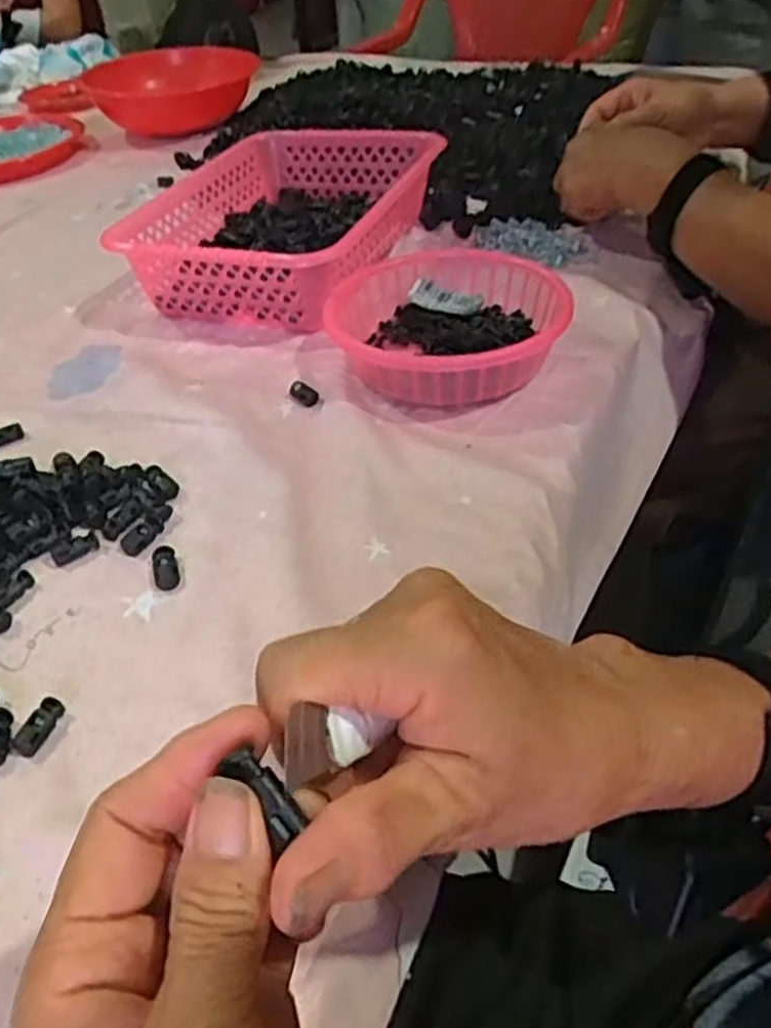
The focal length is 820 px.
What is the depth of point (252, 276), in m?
0.71
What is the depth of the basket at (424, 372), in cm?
60.3
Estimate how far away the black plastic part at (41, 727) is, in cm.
38.5
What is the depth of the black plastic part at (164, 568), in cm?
46.2
